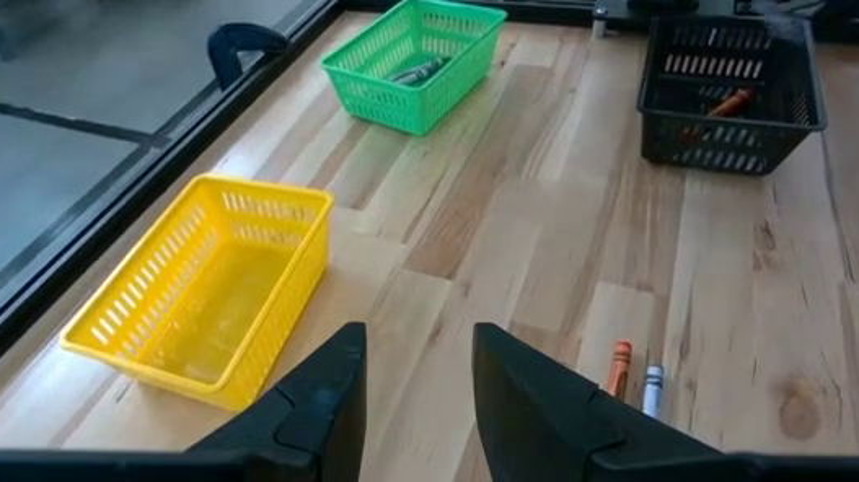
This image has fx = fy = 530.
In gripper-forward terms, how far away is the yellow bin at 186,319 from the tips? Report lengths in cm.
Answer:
23 centimeters.
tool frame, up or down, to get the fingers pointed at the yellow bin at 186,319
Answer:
You'd move down.
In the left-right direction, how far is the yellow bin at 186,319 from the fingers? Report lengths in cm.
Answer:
It's 14 centimeters to the left.
